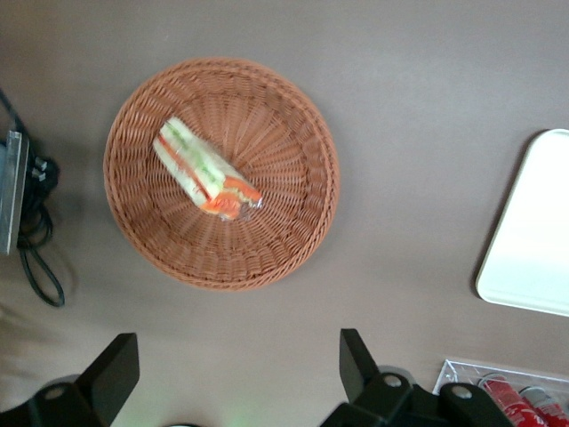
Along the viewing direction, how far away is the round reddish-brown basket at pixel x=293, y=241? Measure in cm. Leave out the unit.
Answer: 47.8
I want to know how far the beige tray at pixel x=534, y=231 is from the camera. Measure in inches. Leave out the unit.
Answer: 19.9
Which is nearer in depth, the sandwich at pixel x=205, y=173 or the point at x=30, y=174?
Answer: sandwich at pixel x=205, y=173
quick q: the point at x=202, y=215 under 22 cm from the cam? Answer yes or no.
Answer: no
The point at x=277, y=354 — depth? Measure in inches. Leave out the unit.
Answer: 22.2
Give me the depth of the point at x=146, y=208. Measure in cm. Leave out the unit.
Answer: 47.1
